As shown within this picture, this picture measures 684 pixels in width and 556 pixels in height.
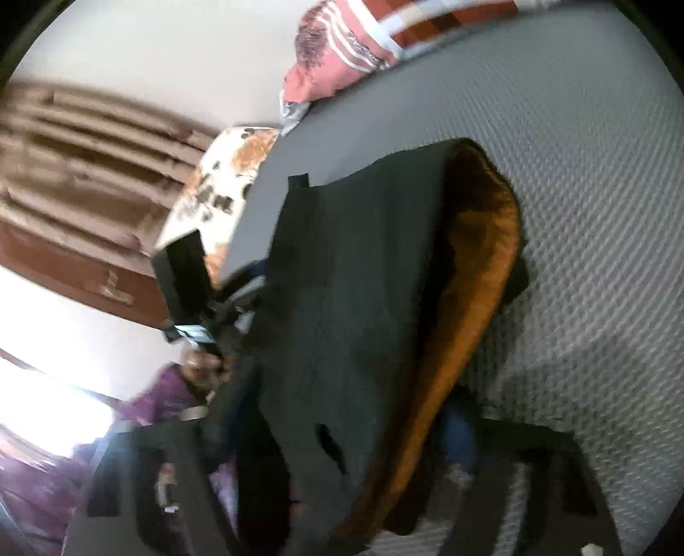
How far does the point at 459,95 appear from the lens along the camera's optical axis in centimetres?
16.8

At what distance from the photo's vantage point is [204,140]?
0.909 m

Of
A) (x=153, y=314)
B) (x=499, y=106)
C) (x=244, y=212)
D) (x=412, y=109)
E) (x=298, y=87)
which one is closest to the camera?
(x=499, y=106)

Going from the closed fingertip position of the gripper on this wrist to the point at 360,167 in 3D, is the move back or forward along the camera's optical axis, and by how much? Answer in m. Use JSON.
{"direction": "forward", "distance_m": 0.134}

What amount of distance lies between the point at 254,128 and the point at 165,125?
471 mm

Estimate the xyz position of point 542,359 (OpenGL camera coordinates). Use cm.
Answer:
(9.8, -3.4, -9.8)

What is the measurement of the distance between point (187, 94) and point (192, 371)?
0.990 meters

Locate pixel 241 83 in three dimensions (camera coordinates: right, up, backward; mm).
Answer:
(-314, 642, -590)

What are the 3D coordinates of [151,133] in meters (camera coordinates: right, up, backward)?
(-0.828, 0.677, -0.766)

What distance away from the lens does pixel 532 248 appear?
113 millimetres

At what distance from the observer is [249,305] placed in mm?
230

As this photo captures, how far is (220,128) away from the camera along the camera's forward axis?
89.5 centimetres

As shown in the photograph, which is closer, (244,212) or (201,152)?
(244,212)

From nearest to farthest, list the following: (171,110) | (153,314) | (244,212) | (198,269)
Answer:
(198,269) < (244,212) < (171,110) < (153,314)

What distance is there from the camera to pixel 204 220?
73.6 centimetres

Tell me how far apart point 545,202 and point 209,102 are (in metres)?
1.075

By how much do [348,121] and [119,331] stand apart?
138.3 centimetres

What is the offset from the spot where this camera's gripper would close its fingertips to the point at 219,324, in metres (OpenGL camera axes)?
(-0.113, 0.004, -0.092)

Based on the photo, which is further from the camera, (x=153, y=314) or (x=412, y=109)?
(x=153, y=314)

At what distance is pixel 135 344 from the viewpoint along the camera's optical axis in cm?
102.0

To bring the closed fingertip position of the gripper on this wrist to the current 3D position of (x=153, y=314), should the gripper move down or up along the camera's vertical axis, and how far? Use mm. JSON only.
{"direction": "down", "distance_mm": 91}

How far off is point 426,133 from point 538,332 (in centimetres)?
18.5

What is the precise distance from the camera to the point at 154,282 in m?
1.062

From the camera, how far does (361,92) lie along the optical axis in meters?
0.325

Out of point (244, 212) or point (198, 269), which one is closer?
point (198, 269)

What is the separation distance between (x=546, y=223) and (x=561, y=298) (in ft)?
0.133

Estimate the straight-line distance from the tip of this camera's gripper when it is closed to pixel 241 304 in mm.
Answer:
139
